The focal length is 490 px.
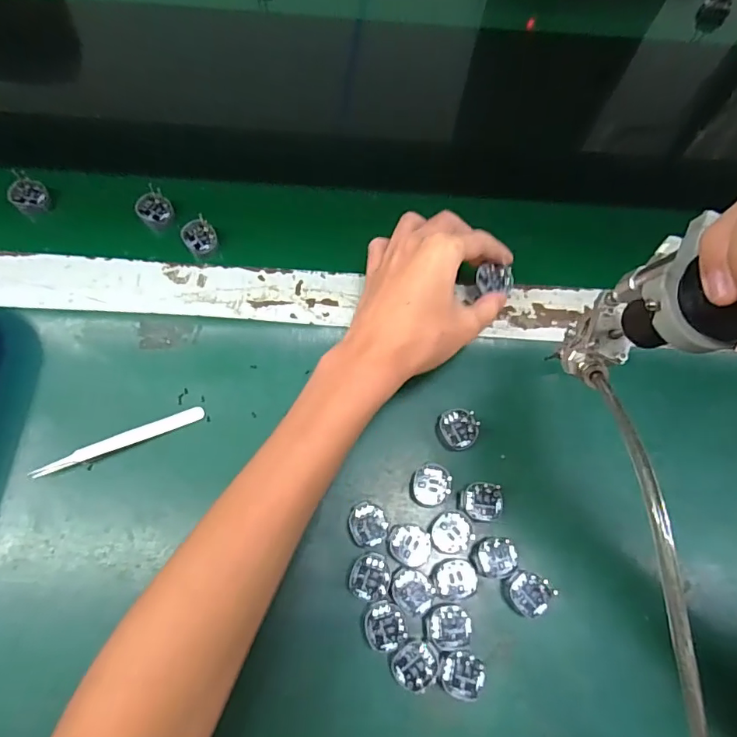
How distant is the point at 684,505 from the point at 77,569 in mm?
407

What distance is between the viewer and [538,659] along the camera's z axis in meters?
0.309

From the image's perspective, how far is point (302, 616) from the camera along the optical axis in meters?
0.303

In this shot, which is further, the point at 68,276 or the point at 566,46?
the point at 566,46

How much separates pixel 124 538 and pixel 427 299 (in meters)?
0.249

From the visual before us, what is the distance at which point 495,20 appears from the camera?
0.621 metres

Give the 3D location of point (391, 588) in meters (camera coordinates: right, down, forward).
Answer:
(0.014, 0.139, 0.311)

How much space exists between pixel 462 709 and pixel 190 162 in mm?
1129

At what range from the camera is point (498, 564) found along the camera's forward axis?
32.3 cm

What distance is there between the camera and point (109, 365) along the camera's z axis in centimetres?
35.4

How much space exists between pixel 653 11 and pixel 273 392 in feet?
2.157

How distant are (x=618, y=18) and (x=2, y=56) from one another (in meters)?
1.214

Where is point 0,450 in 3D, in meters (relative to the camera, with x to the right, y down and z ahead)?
(-0.258, 0.058, 0.347)

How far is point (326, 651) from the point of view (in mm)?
298

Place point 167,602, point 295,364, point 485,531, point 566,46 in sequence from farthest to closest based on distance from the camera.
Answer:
point 566,46 > point 295,364 > point 485,531 > point 167,602

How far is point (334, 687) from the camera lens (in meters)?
0.294

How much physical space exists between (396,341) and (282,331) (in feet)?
0.389

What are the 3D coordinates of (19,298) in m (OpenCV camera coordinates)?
(-0.265, -0.053, 0.376)

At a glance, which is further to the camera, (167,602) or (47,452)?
(47,452)

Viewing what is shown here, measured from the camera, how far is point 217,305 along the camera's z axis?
1.253ft

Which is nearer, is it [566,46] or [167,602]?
[167,602]

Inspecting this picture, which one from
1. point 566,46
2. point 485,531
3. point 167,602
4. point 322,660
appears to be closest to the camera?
point 167,602

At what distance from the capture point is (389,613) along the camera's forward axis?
306 millimetres
